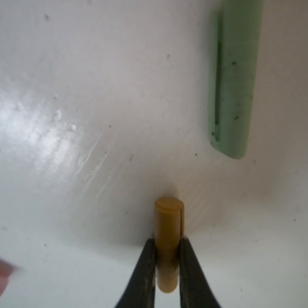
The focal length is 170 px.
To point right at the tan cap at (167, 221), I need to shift 1 mm to the right and 24 mm up.
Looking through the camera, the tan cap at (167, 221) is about 80 mm away.
